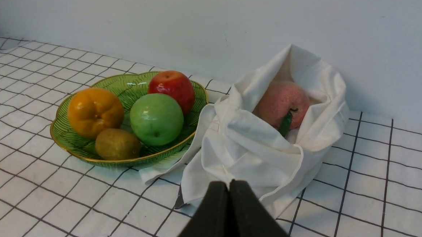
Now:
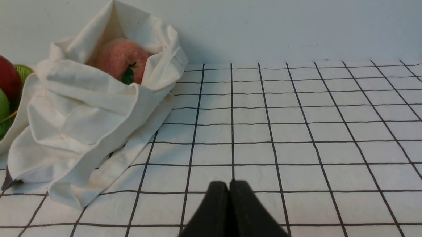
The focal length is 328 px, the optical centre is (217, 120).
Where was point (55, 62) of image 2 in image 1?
[235, 110]
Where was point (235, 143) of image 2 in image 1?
[385, 227]
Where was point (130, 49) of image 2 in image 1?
[295, 95]
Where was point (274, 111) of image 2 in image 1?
out of view
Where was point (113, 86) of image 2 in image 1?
[279, 142]
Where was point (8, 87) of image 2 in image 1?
[186, 104]
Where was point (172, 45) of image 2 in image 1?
[338, 99]
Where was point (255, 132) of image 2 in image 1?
[409, 221]
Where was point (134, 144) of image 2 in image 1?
[284, 197]
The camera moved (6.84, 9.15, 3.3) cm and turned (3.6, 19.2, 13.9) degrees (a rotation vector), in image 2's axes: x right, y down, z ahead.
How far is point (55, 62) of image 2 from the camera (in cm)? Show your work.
Same point in image 1: (235, 110)
Lens distortion: small
With the camera's turn undone = (235, 110) rotated by (-3.6, -19.2, -13.9) degrees = (123, 140)
Disparity in y = 140 - 62 = 78 px
Pixels from centre = 140 - 120 = 20 px
Depth = (focal length * move down - pixels from centre * move ahead) / disparity = (328 * 9.15 - 20 * 3.3) / 78 = (3001.2 - 66) / 78 = 2935.2 / 78 = 37.6 cm
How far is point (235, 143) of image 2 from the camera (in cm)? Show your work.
Same point in image 1: (385, 227)
Lens distortion: small
With the camera's turn undone = (385, 227) rotated by (-3.6, -19.2, -13.9) degrees = (286, 209)
Disparity in y = 209 - 143 = 66 px
Pixels from centre = 209 - 120 = 89 px
Depth = (focal length * move down - pixels from centre * move ahead) / disparity = (328 * 9.15 - 89 * 3.3) / 66 = (3001.2 - 293.7) / 66 = 2707.5 / 66 = 41.0 cm
